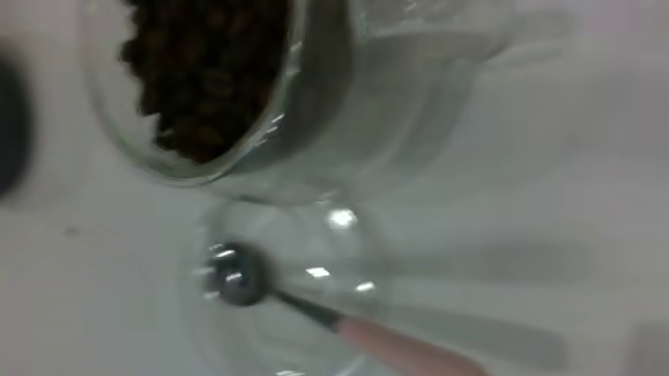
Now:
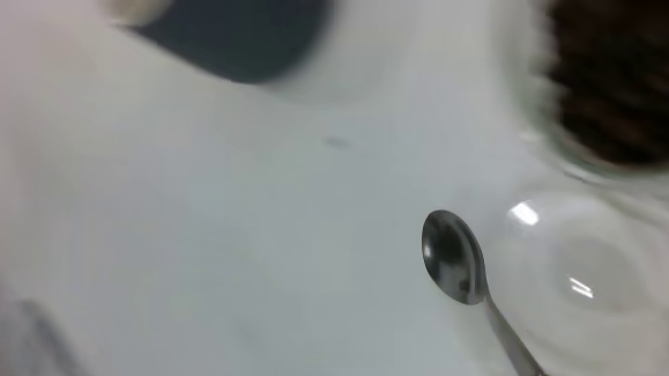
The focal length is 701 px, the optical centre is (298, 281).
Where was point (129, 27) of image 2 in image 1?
out of view
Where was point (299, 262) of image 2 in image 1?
[74, 353]
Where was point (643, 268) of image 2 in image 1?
[322, 242]
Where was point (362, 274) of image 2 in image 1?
[127, 342]
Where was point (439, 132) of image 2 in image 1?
[138, 187]
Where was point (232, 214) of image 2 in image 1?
[5, 333]
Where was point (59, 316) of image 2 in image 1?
out of view
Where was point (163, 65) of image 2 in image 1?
out of view
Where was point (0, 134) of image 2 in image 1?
out of view
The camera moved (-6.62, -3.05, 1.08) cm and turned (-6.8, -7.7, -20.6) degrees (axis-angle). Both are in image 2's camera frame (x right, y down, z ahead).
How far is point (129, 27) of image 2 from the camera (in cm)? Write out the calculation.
In image 1: out of view, so can't triangulate
Depth: about 32.3 cm
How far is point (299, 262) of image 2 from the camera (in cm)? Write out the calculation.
In image 1: (74, 353)
Lens distortion: small
Corrected for the turn = (74, 353) rotated by (6.8, 7.7, 20.6) degrees = (176, 206)
Parallax in x = 176 - 299 = -123 px
Pixels from centre = 176 - 298 = -122 px
Depth = (focal length * move right - pixels from centre * move ahead) / parallax = (701 * (-6.62) - (-122) * 1.08) / (-123) = (-4640.62 - (-131.76)) / (-123) = -4508.86 / (-123) = 36.7 cm
